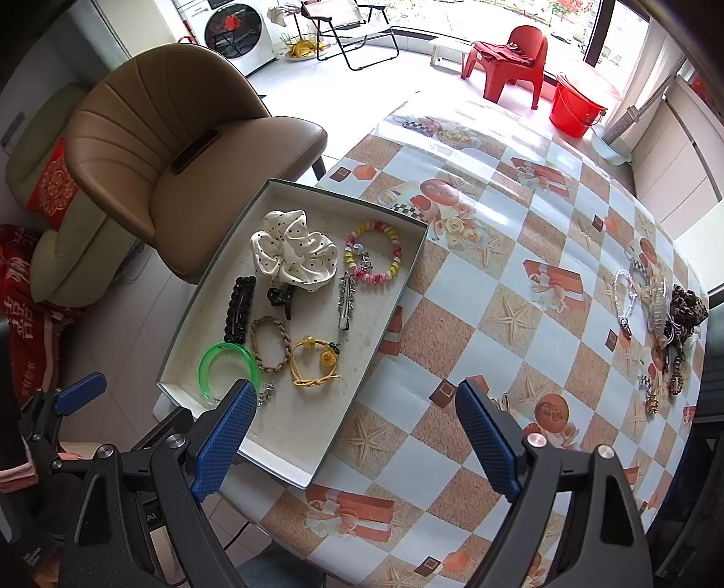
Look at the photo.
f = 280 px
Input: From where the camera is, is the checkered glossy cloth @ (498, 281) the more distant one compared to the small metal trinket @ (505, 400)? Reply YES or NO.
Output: YES
